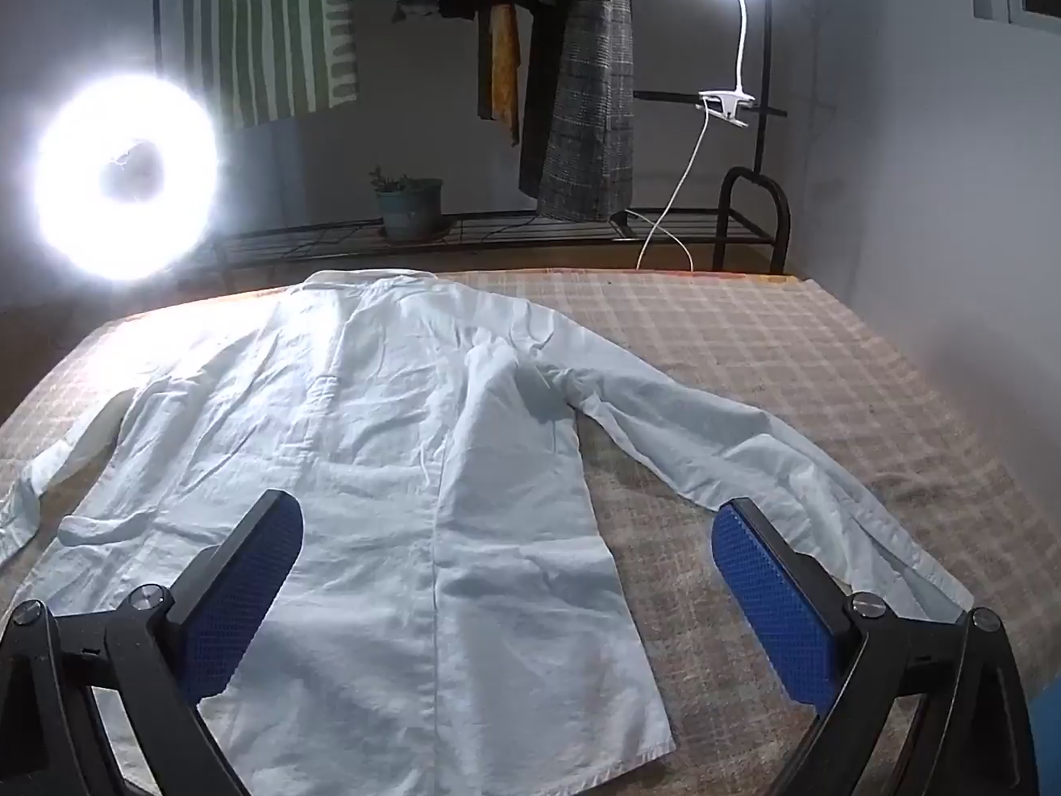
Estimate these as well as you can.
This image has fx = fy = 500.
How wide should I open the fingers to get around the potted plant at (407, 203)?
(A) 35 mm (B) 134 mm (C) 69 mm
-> (B) 134 mm
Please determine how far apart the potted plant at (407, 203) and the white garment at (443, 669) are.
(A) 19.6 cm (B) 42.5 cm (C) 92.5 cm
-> (C) 92.5 cm
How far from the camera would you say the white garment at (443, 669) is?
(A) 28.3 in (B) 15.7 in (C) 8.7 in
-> (C) 8.7 in
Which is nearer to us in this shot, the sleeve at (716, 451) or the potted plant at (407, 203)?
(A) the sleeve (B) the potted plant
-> (A) the sleeve
